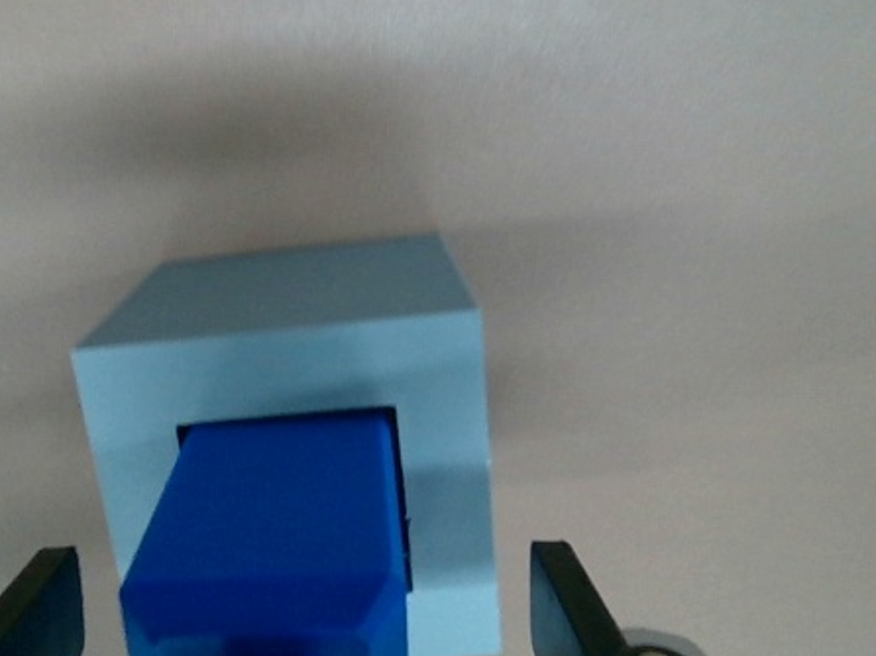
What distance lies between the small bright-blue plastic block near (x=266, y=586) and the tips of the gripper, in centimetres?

The small bright-blue plastic block near (x=266, y=586) is 3.6 cm away.

